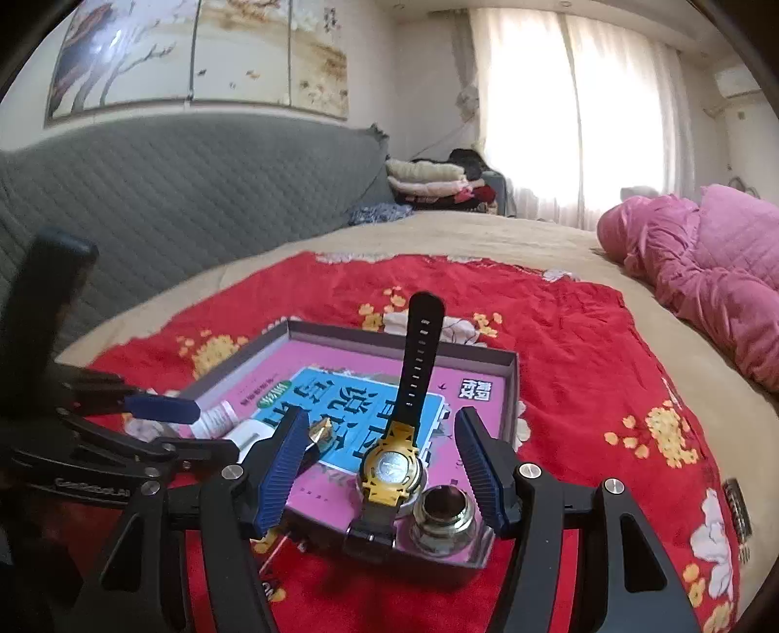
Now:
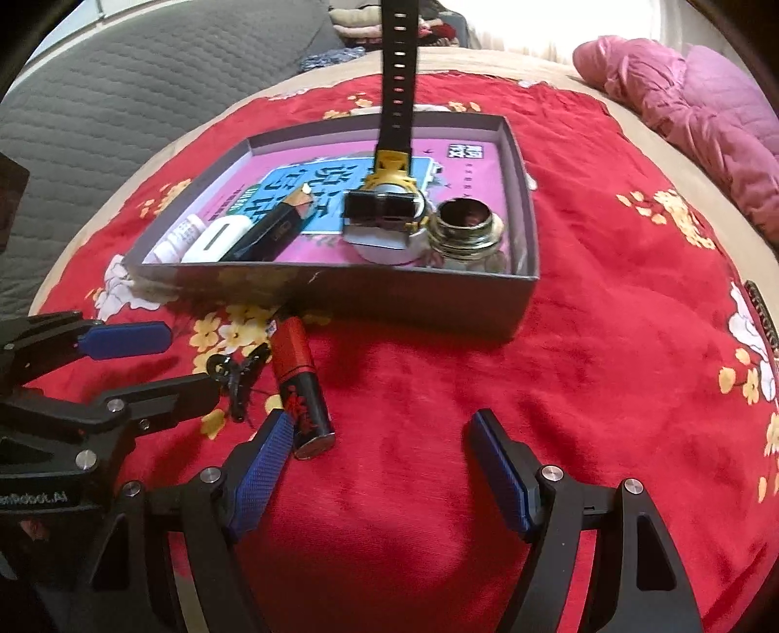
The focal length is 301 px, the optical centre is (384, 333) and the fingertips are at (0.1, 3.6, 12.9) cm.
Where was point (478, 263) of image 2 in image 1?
[448, 540]
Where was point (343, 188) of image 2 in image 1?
[361, 421]
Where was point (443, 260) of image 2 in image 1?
[421, 534]
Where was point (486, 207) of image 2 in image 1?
[464, 498]
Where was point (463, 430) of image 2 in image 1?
out of view
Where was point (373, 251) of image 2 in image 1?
[372, 506]
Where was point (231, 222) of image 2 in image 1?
[260, 433]
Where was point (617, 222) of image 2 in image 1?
[598, 470]
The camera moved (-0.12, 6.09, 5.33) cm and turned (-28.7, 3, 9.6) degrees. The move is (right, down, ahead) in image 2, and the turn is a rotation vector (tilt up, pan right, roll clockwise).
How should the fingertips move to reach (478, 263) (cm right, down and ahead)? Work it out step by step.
Match in image 1: (448, 540)
Lens distortion: too large to triangulate
Depth by eye ≈ 12.6 cm
Right of the camera ≈ 4.2 cm
Down from the camera ≈ -3.1 cm
Offset = (right, down, depth) - fingertips = (4.2, -3.1, 12.6) - (0.1, 3.6, 12.9) = (4.1, -6.7, -0.3) cm
If I closed now, would that point be between the fingertips? no
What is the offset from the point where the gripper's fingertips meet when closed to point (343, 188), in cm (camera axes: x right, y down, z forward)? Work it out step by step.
Match in image 1: (361, 421)
Lens distortion: too large to triangulate
Depth by eye ≈ 21.5 cm
Right of the camera ≈ -3.2 cm
Down from the camera ≈ -11.4 cm
Offset = (right, down, depth) - fingertips = (-3.2, -11.4, 21.5) - (0.1, 3.6, 12.9) = (-3.3, -15.0, 8.6) cm
If I closed now, would that point be between the fingertips? no
